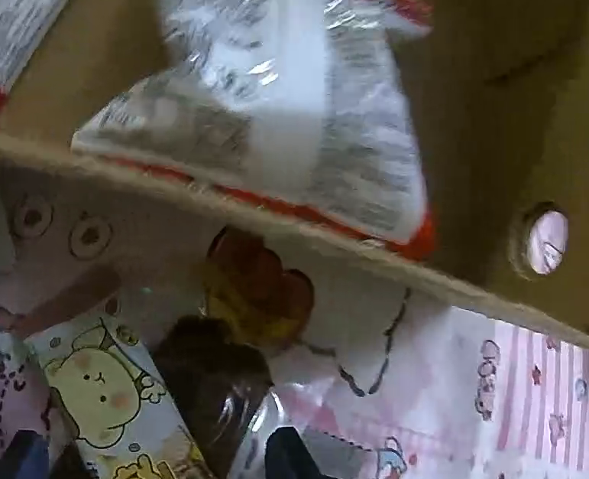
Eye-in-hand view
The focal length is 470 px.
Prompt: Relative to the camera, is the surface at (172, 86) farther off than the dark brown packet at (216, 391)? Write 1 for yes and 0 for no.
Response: 0

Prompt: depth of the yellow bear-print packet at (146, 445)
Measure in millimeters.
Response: About 107 millimeters from the camera.

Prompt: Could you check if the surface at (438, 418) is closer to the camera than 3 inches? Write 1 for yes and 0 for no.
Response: 0

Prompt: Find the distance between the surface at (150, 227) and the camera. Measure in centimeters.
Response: 15.4 centimeters, roughly.

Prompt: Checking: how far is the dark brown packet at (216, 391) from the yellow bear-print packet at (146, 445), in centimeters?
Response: They're about 3.0 centimeters apart.

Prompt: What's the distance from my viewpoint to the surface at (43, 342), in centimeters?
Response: 12.2 centimeters from the camera.

